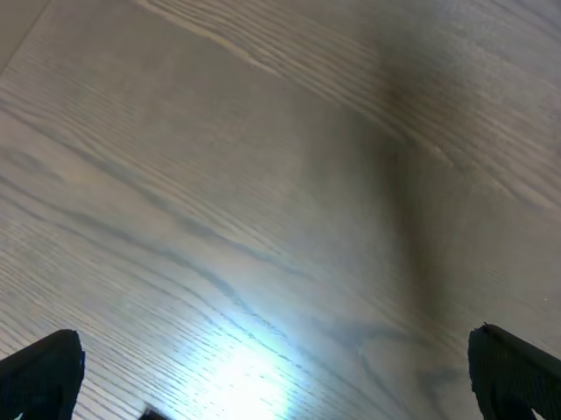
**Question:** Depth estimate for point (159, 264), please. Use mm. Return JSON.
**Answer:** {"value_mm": 416}

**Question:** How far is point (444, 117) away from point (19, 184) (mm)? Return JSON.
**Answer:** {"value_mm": 492}

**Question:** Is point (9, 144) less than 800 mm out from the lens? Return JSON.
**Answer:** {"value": true}

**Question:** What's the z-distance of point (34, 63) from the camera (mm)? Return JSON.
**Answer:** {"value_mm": 455}

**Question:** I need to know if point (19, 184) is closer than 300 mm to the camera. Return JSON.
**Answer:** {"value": false}

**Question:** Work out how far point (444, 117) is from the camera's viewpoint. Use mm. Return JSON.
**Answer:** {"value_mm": 432}

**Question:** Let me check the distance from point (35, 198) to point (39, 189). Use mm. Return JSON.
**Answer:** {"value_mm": 11}

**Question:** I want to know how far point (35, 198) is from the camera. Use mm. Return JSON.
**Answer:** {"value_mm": 430}

